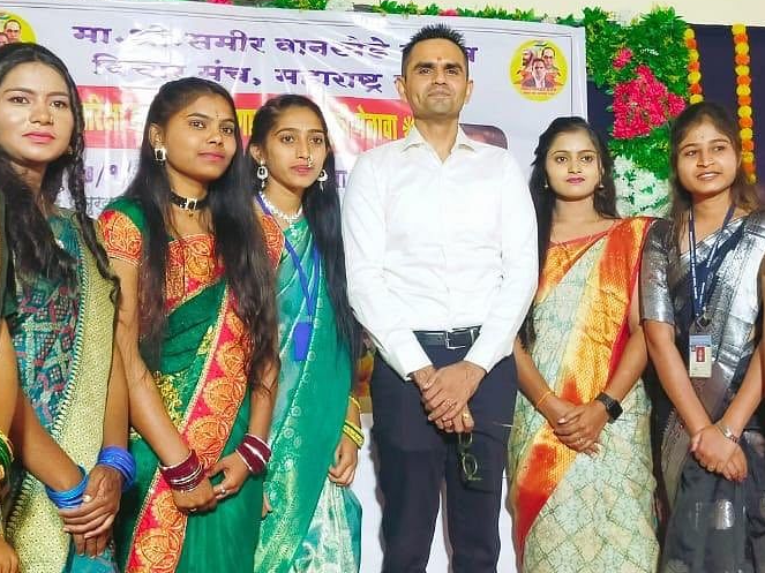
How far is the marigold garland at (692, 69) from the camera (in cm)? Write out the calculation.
Edges: (690, 25), (696, 102)
Actual size: about 35.1 cm
Size in the image = sqrt((696 - 690)^2 + (102 - 25)^2) = 77 px
Focal length: about 1000 px
Depth = focal length * actual size / size in the image = 1000 * 35.1 / 77 = 455.8 cm
